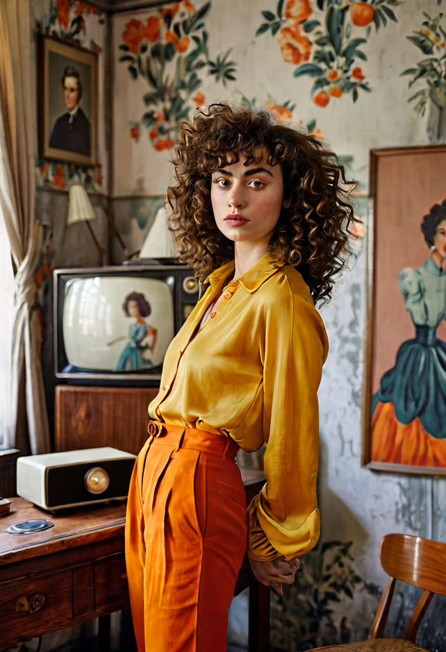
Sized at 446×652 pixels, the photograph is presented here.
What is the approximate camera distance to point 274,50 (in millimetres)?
2234

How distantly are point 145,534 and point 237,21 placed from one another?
1800mm

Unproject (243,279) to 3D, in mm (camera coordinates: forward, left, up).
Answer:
(1217, -37, 86)

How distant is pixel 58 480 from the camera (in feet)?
5.10

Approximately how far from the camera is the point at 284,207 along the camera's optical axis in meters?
1.24

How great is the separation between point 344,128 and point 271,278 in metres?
1.19

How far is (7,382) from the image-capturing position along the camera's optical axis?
6.74 feet

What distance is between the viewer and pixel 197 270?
1.46 m

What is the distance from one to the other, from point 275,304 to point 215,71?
1474 millimetres

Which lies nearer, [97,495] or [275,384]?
[275,384]

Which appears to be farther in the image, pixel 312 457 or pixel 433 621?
pixel 433 621

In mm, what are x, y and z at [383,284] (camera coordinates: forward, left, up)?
(2152, -526, 136)

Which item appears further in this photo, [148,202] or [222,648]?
[148,202]

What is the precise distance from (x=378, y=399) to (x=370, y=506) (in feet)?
1.21

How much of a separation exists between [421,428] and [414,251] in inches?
22.6

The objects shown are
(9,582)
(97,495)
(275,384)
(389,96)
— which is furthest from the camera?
(389,96)

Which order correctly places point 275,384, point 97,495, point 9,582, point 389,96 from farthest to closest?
point 389,96, point 97,495, point 9,582, point 275,384

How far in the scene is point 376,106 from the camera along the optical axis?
213 centimetres

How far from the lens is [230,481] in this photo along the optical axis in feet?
3.92

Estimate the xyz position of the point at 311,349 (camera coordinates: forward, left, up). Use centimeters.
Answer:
(112, -15, -4)

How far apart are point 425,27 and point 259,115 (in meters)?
1.16

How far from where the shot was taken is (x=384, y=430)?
217cm

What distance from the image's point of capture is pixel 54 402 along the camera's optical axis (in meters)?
2.19
